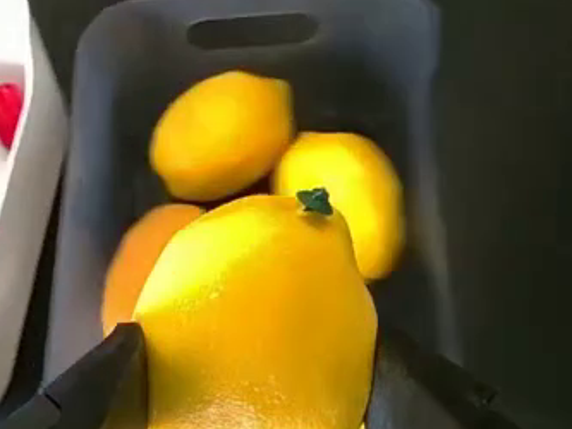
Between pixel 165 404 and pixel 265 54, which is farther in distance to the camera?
pixel 265 54

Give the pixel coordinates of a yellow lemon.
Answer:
(249,345)

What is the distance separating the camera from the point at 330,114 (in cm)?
28.4

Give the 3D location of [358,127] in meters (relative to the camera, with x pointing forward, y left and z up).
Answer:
(0.288, -0.035, 0.042)

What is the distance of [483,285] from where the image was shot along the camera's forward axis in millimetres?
267

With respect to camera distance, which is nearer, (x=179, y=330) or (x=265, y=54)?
(x=179, y=330)

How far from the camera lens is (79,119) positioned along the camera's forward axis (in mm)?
212

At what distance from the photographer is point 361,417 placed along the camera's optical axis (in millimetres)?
99

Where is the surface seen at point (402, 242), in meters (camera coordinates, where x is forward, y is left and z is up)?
(0.243, -0.048, -0.012)

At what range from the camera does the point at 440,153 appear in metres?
0.294

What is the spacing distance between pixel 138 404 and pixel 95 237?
13.9 cm

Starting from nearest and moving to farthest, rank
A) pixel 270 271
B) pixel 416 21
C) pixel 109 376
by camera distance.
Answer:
pixel 109 376, pixel 270 271, pixel 416 21

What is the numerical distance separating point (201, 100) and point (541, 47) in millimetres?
189

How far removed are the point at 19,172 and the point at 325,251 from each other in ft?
0.600

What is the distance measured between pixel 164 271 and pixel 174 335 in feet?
0.046

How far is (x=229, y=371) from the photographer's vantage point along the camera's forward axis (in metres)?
0.091

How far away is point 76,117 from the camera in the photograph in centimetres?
20.9

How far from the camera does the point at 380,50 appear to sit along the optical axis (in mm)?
257
